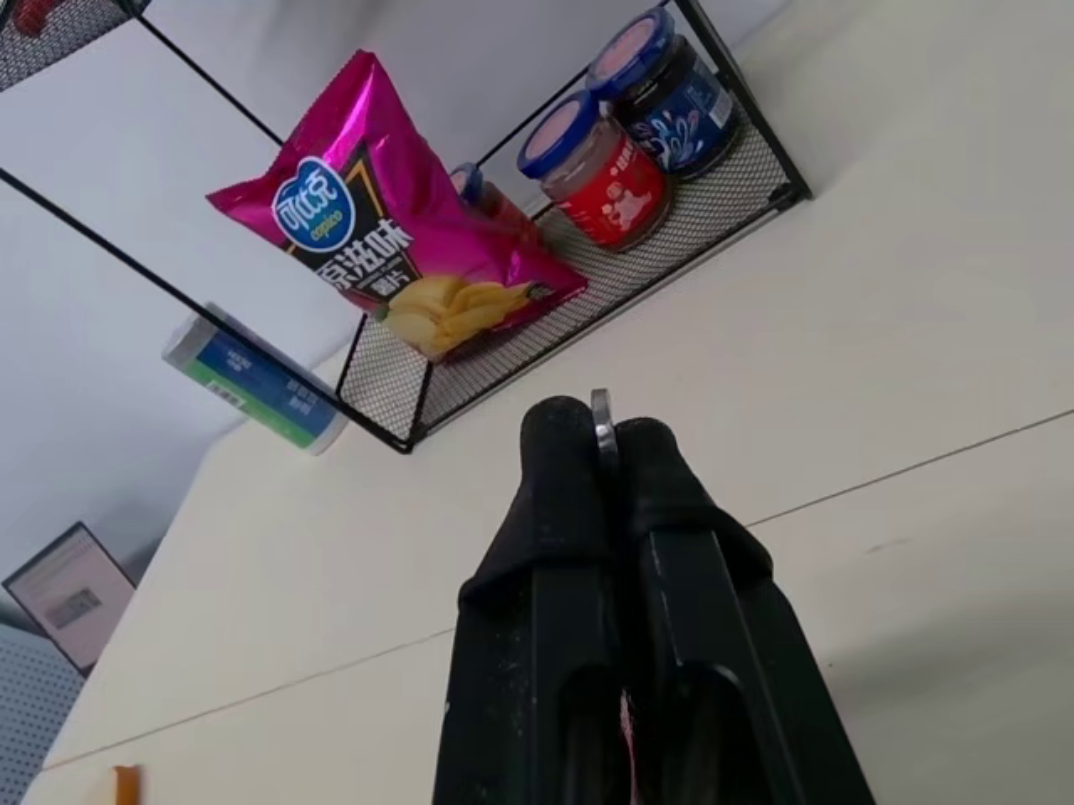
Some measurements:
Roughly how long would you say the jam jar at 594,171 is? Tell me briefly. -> Looks like 91 mm.
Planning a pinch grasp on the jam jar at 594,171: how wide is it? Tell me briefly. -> Somewhere near 53 mm.
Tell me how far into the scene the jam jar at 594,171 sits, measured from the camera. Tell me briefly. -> Maybe 368 mm.
